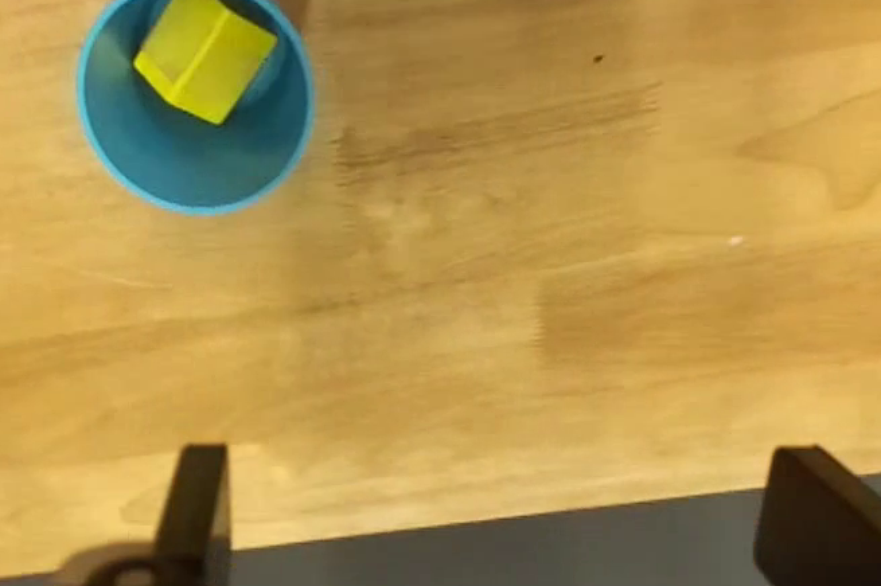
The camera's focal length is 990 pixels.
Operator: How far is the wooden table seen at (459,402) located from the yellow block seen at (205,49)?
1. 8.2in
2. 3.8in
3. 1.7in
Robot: 1
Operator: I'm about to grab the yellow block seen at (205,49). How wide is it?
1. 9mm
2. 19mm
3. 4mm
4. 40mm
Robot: 4
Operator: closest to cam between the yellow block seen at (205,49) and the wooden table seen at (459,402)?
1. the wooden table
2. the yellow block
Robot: 2
